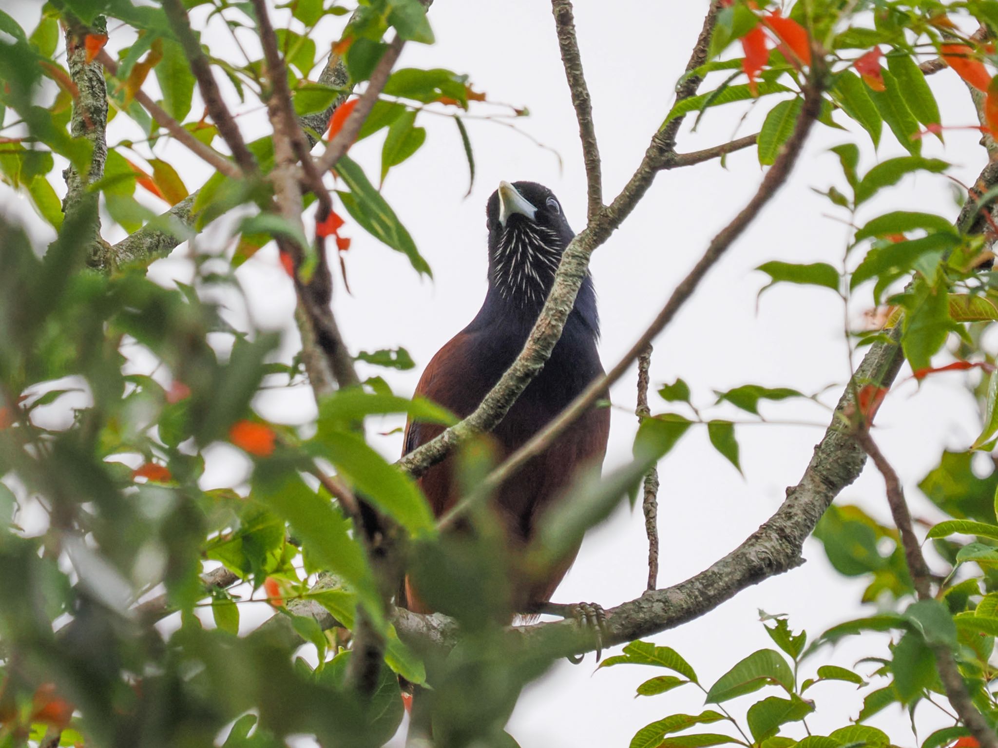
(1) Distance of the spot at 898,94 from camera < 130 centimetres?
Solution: yes
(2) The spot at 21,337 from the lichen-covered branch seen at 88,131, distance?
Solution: 37.3 centimetres
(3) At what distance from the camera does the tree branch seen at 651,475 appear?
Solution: 72.9 centimetres
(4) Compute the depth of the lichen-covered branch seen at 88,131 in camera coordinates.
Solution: 69.2 centimetres
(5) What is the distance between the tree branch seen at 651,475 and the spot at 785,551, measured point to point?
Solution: 7.3 centimetres
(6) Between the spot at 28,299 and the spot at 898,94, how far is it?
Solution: 33.2 centimetres
